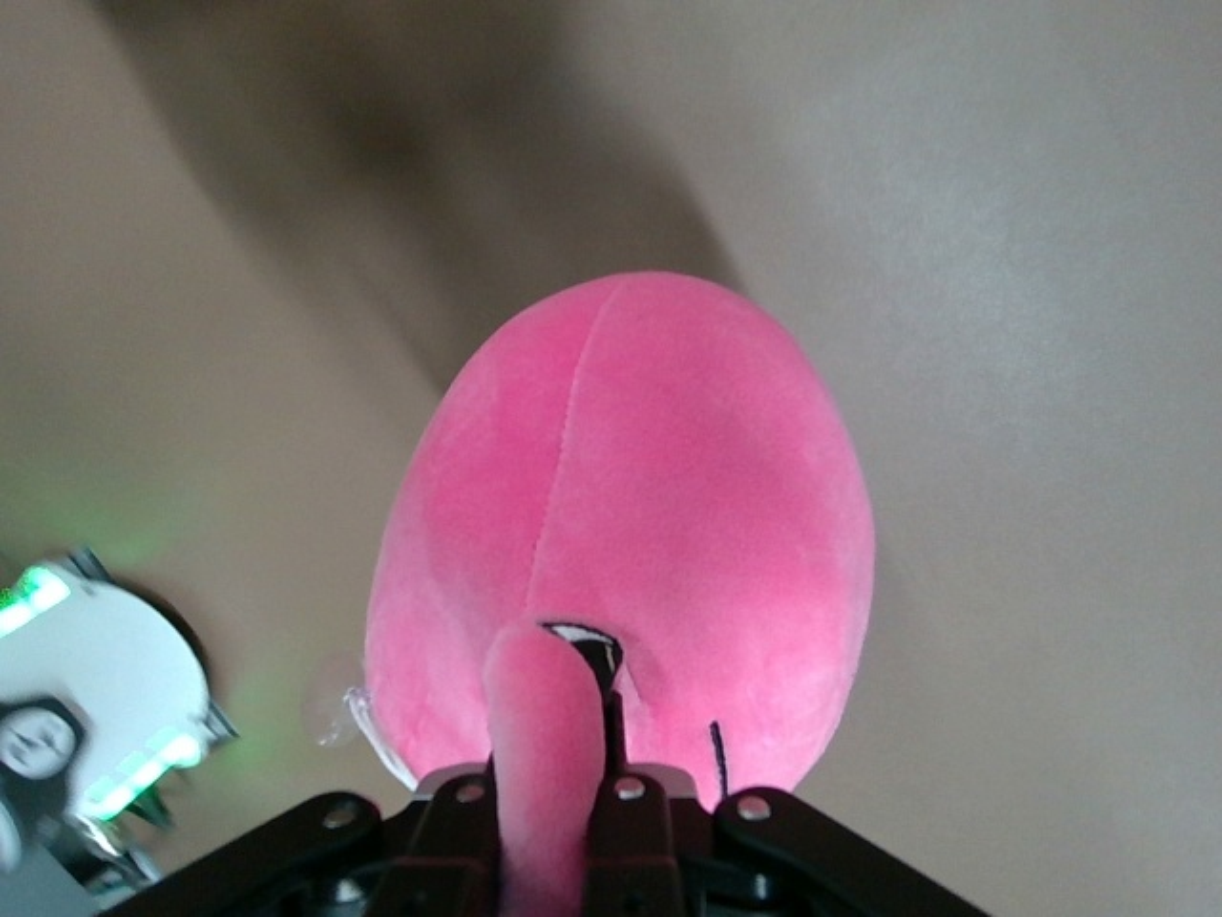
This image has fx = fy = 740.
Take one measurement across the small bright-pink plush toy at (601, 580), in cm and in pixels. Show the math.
True size ~ 15.4 cm
Opposite edges: (372, 712), (848, 440)
Size in the image = sqrt((848 - 372)**2 + (712 - 440)**2) = 548 px
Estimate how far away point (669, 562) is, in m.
0.169
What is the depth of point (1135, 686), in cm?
40.6
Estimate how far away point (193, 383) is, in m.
0.467
